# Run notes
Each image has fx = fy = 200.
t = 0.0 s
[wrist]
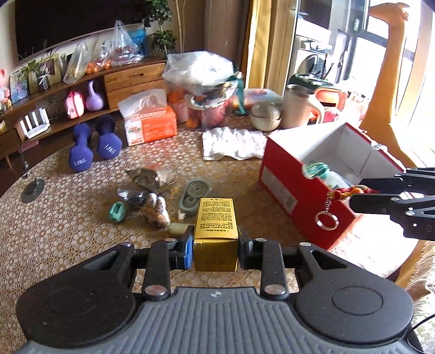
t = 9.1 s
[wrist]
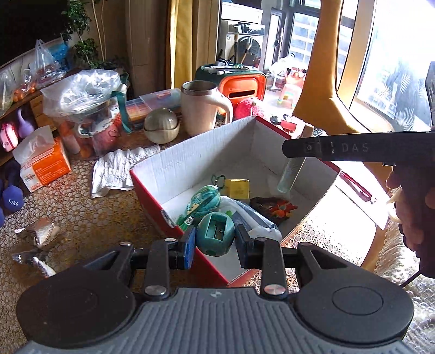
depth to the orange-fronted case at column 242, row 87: 55.3 centimeters
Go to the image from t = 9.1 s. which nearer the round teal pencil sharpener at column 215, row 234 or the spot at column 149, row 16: The round teal pencil sharpener at column 215, row 234
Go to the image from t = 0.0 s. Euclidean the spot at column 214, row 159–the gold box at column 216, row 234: 34.6 centimeters
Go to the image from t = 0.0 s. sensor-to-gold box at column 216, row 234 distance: 13.1 centimeters
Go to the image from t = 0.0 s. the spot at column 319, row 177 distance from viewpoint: 34.8 centimeters
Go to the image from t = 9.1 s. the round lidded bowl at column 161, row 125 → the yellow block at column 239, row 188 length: 24.7 centimeters
